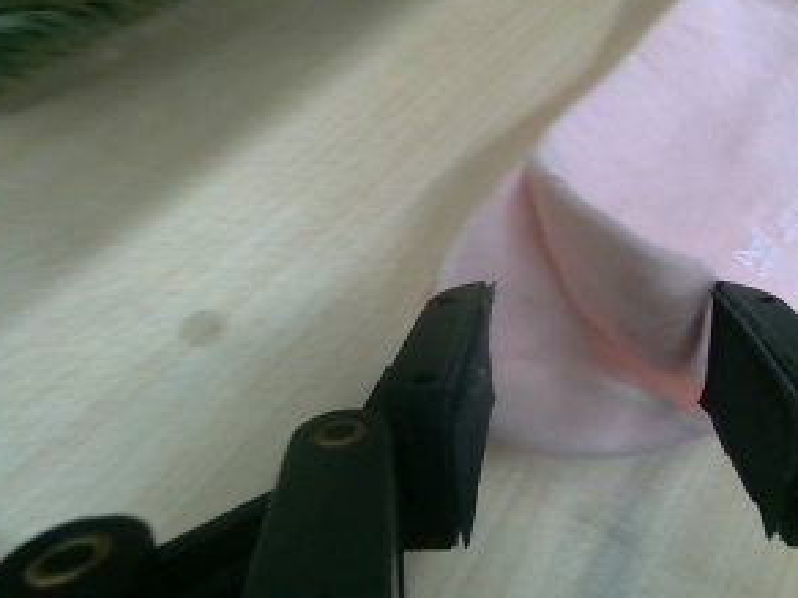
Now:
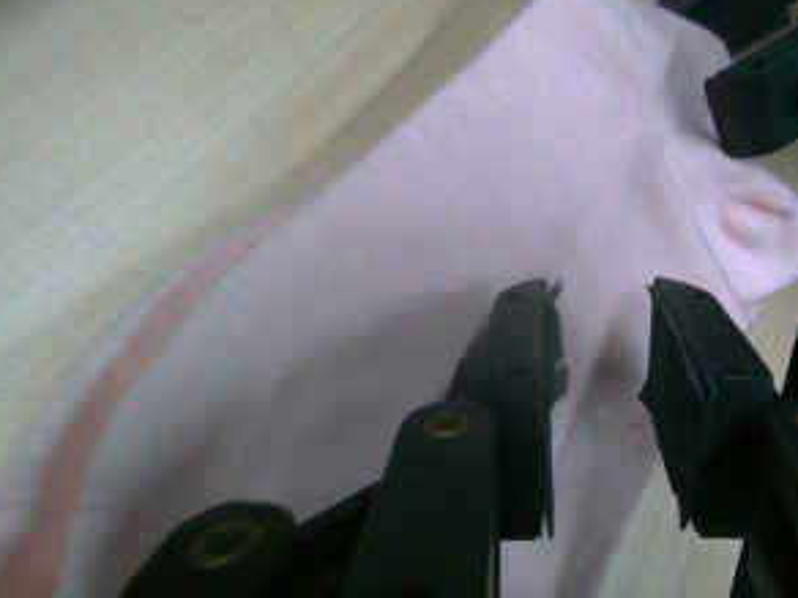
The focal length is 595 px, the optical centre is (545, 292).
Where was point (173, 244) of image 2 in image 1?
[493, 161]
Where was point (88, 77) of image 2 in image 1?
[449, 54]
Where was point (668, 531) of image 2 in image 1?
out of view
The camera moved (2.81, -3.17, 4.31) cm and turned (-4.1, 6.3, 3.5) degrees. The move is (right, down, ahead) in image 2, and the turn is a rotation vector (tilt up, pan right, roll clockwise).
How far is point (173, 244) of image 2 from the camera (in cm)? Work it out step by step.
In image 1: (493, 161)
Lens distortion: small
With the camera's turn undone = (493, 161) rotated by (4.1, -6.3, -3.5) degrees = (415, 119)
Parallax in x = 415 - 173 = 242 px
Pixels from centre = 415 - 545 = -130 px
Depth = (focal length * move right - pixels from centre * move ahead) / parallax = (595 * 2.81 - (-130) * 4.31) / 242 = (1671.95 - (-560.3)) / 242 = 2232.25 / 242 = 9.2 cm
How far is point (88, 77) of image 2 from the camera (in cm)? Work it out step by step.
In image 1: (449, 54)
Lens distortion: small
With the camera's turn undone = (449, 54) rotated by (4.1, -6.3, -3.5) degrees = (359, 5)
Parallax in x = 359 - 88 = 271 px
Pixels from centre = 359 - 545 = -186 px
Depth = (focal length * move right - pixels from centre * move ahead) / parallax = (595 * 2.81 - (-186) * 4.31) / 271 = (1671.95 - (-801.66)) / 271 = 2473.61 / 271 = 9.1 cm
